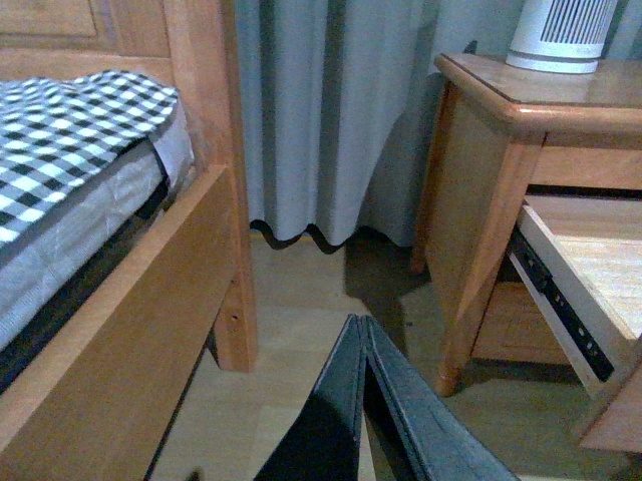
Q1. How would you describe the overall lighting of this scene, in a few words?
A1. Fairly dim and uneven

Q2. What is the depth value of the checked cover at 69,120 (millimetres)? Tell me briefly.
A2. The z-distance from the camera to the checked cover at 69,120 is 319 mm.

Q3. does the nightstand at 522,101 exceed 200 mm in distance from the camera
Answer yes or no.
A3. Yes.

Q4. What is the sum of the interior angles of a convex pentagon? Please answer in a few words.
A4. 540 degrees

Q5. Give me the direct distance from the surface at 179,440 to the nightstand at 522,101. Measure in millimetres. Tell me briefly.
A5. Between the surface at 179,440 and the nightstand at 522,101, the distance is 639 mm.

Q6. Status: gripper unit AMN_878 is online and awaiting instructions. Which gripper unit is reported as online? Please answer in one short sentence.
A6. The gripper unit reported as online is AMN_878.

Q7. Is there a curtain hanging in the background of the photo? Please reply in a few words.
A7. Yes, there is.

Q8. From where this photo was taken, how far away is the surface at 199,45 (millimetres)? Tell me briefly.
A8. The surface at 199,45 sits 415 mm from the camera.

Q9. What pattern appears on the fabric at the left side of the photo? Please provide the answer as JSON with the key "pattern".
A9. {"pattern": "checked"}

